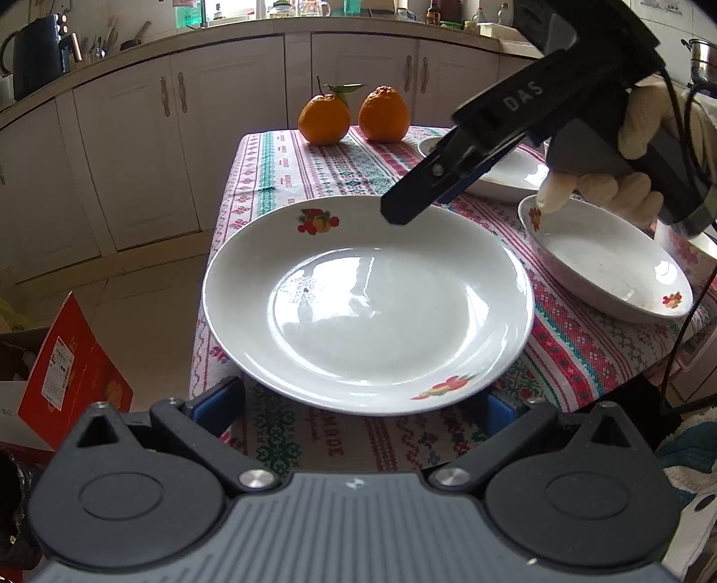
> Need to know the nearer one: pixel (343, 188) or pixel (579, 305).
pixel (579, 305)
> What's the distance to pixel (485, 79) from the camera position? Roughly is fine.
approximately 105 cm
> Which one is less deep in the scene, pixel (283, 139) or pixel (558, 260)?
pixel (558, 260)
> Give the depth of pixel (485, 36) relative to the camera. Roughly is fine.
approximately 90 cm
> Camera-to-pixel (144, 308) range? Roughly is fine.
approximately 102 cm
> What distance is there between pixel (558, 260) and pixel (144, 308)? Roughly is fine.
approximately 121 cm
